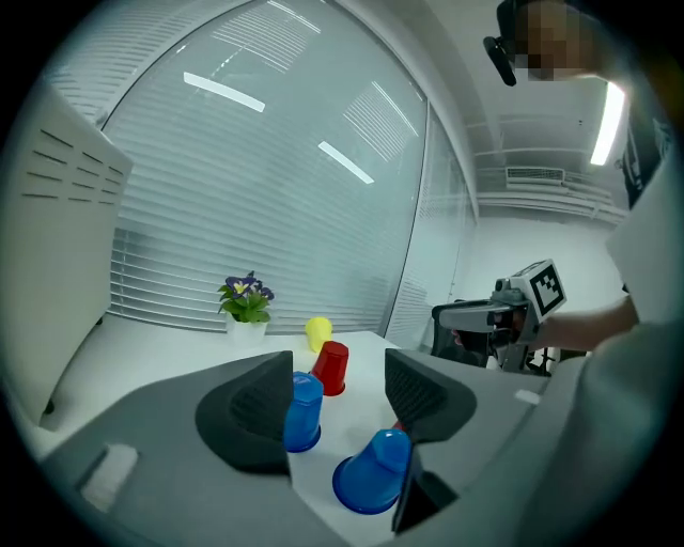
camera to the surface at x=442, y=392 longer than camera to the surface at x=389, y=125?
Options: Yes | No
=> No
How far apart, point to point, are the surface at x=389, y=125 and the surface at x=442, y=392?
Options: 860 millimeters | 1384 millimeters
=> 860 millimeters
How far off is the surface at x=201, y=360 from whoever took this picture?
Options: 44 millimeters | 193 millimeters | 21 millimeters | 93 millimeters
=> 193 millimeters
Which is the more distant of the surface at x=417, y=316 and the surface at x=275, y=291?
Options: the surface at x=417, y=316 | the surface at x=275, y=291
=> the surface at x=417, y=316
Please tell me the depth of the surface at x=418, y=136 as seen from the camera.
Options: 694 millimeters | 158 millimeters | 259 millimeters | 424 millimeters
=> 694 millimeters
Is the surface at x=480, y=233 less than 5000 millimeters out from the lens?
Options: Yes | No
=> Yes
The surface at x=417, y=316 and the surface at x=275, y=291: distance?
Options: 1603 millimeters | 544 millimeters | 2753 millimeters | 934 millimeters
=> 934 millimeters
